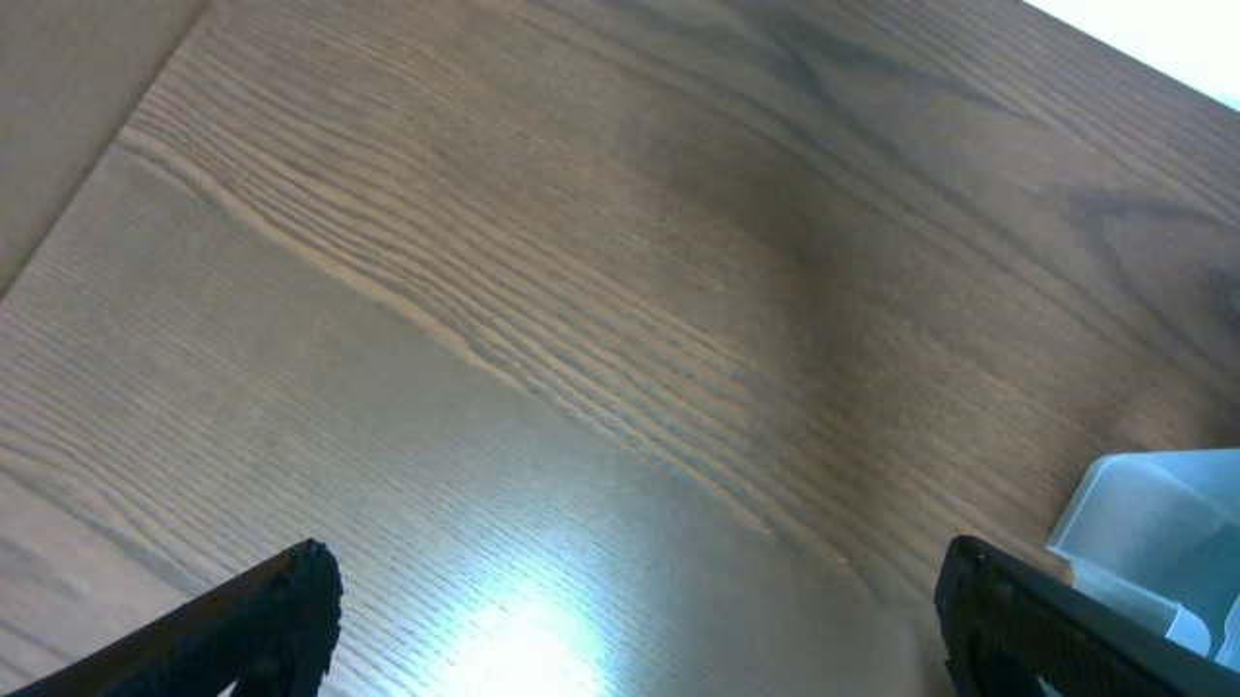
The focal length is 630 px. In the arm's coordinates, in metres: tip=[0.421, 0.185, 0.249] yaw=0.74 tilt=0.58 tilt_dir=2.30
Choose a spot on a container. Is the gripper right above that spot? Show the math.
Container: pixel (1163, 523)
Where the gripper would land: (619, 468)
Error right in the image ≈ 0.292 m
Error up in the image ≈ -0.027 m
Image right, in the arm's axes = (cos(yaw), sin(yaw)) = (cos(0.74), sin(0.74)) = (0.738, 0.674)
Image up, in the arm's axes = (-sin(yaw), cos(yaw)) = (-0.674, 0.738)
Move = error right * image right + error up * image up = 0.292 * (0.738, 0.674) + (-0.027) * (-0.674, 0.738) = (0.234, 0.177) m
Target = tip + move = (0.421, 0.185) + (0.234, 0.177) = (0.655, 0.362) m
Length of the move = sqrt(0.234^2 + 0.177^2) = 0.293 m
Lined up (within 0.02 m)? 0.293 >= 0.02, so no
